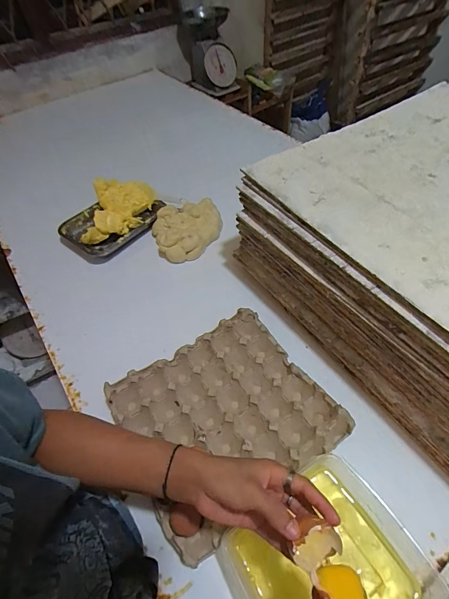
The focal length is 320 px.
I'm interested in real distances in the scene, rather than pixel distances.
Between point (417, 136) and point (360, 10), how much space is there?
2.161 metres

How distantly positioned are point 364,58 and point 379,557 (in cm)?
195.2

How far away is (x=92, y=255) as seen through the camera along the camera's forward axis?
2.637 feet

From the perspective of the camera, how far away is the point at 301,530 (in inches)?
10.94

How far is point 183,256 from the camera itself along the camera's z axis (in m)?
0.797

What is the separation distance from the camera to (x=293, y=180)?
57.0cm

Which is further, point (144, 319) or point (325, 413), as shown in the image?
point (144, 319)

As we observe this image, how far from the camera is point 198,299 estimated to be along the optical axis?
181.0cm

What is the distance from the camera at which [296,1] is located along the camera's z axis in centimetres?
202.9

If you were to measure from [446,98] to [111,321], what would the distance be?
5.793 ft

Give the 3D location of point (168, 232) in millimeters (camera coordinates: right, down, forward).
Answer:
(-142, -169, 805)

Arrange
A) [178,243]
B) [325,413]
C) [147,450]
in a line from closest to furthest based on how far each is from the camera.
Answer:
[147,450] → [325,413] → [178,243]

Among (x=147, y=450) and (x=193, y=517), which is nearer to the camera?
(x=147, y=450)

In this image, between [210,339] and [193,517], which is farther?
[210,339]

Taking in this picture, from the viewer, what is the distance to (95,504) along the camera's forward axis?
406mm

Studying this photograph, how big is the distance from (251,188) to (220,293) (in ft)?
3.770

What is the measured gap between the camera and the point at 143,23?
6.563 ft

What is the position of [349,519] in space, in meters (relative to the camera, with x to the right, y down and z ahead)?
(0.177, 0.312, 0.452)

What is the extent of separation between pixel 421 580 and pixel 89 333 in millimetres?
1841

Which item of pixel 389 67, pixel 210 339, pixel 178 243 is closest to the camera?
pixel 210 339

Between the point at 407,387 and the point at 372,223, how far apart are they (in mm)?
255

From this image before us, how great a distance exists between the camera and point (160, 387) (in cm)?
59.2

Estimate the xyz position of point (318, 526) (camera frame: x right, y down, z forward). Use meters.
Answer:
(0.081, 0.197, 0.276)
